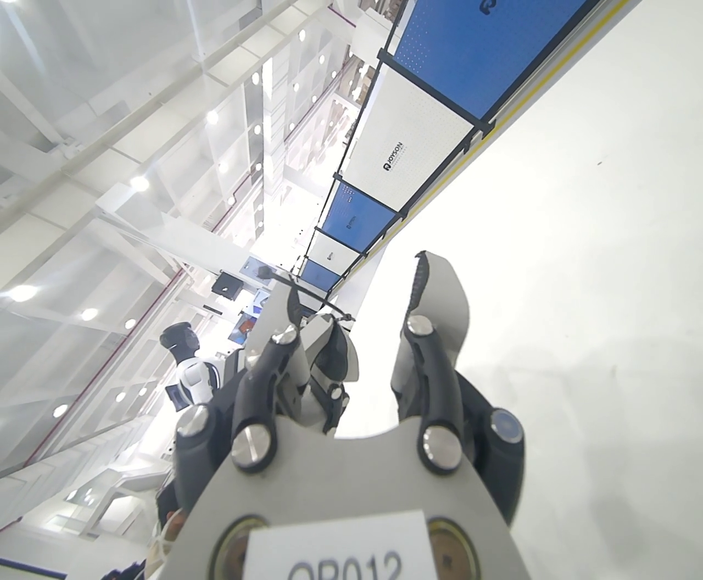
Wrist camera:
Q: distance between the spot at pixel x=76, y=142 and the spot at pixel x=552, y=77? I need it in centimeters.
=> Close to 641.2 cm.
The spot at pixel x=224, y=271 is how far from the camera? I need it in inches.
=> 202.0 in from the camera.
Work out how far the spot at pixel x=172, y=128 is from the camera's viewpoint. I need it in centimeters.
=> Somewhere near 454.1 cm.
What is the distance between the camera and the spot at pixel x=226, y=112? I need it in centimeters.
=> Close to 550.4 cm.
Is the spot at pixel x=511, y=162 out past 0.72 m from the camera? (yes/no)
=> No
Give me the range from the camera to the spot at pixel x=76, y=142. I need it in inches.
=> Roughly 156.9 in from the viewpoint.
